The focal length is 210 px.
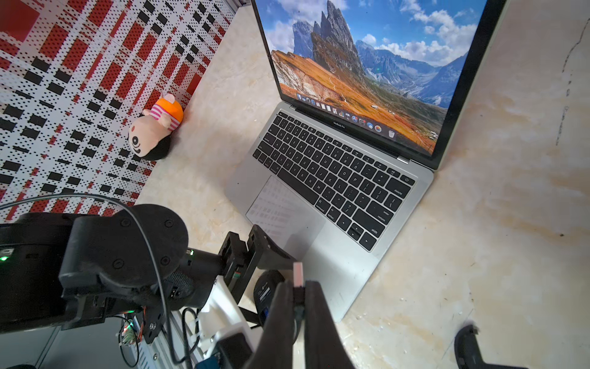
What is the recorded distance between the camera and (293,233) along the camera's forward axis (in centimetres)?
31.7

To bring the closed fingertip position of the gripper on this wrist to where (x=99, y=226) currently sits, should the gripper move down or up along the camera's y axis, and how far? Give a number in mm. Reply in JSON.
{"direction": "up", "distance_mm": 21}

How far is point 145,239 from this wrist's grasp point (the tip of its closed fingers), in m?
0.13

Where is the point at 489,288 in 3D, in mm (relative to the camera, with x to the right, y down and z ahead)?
(189, 97, 201)

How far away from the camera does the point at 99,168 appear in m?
0.57

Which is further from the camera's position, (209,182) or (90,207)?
(90,207)

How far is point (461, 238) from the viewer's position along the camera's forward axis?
222 millimetres

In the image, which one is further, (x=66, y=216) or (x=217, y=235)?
(x=217, y=235)

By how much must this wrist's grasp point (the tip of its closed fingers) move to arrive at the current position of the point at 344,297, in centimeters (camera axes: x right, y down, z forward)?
(5.8, 8.2, 15.9)

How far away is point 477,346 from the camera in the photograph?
0.19 m

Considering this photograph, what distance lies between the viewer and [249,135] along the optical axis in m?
0.45

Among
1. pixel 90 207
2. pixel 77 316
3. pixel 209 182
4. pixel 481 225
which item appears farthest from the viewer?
pixel 90 207

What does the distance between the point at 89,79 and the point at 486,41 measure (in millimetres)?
751

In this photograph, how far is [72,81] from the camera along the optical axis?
1.587 feet

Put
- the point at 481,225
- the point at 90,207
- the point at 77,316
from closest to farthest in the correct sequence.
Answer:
the point at 77,316
the point at 481,225
the point at 90,207

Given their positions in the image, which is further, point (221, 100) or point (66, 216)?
point (221, 100)

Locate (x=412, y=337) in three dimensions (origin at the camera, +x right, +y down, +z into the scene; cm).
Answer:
(12.3, 15.4, 21.9)

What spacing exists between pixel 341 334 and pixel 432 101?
0.26 metres

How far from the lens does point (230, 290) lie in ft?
0.75

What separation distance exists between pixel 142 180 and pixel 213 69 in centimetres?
39.7

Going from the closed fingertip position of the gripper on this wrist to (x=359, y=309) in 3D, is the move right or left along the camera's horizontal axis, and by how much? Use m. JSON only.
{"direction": "right", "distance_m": 0.076}

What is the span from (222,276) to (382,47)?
0.28 meters

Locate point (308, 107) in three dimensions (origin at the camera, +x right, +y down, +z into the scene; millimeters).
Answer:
(20, -122, 360)

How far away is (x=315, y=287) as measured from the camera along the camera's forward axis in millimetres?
91

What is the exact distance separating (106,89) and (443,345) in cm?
81.1

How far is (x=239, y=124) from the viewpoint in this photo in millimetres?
476

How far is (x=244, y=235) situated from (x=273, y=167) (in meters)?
0.12
